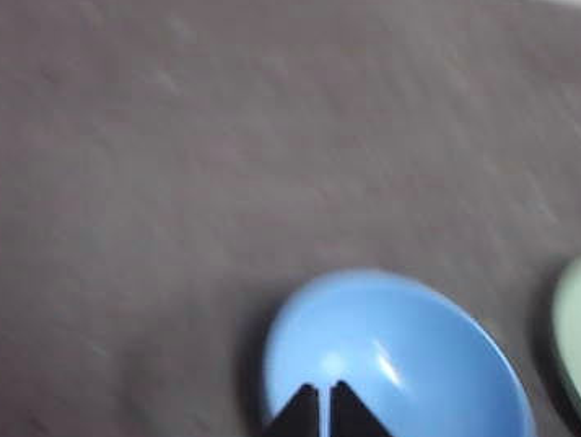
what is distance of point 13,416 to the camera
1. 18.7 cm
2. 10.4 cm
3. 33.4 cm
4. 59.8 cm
3.
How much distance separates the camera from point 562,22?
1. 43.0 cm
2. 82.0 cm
2.
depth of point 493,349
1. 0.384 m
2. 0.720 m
1.
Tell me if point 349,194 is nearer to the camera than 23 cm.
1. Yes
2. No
2.
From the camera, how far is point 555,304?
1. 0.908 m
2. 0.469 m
2.
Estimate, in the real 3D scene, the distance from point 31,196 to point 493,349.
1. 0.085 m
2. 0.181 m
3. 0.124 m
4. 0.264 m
4.
